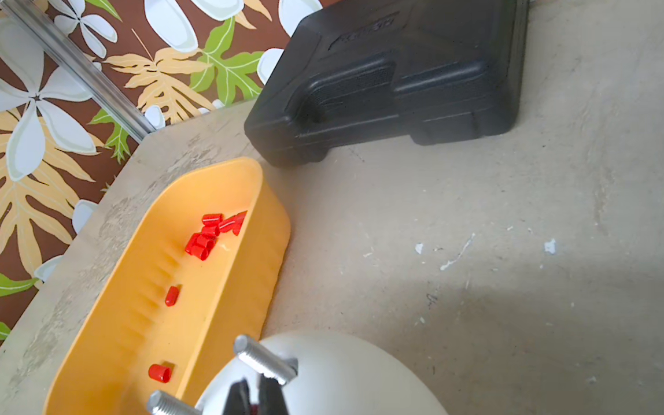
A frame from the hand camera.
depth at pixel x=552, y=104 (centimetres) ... 30.5
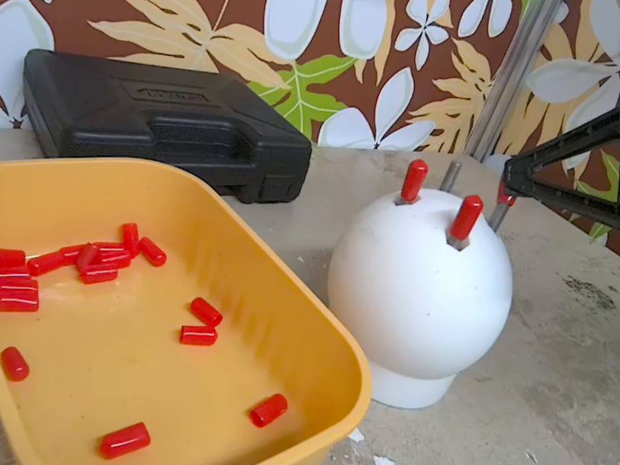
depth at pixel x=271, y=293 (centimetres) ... 30.9
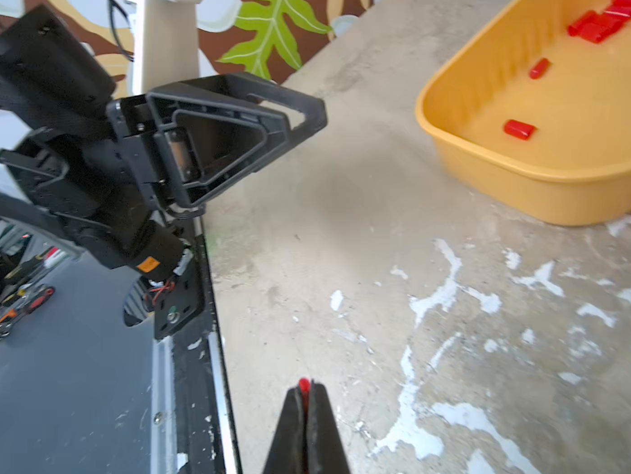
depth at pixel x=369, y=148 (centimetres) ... 36.2
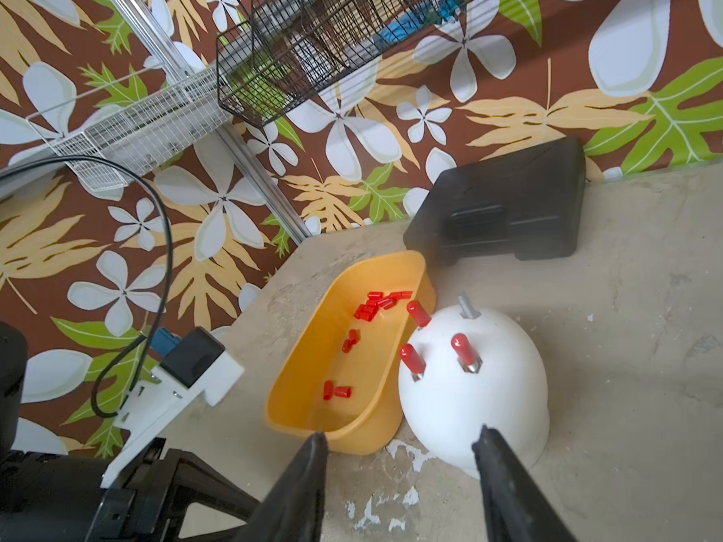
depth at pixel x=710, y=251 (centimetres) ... 28.3
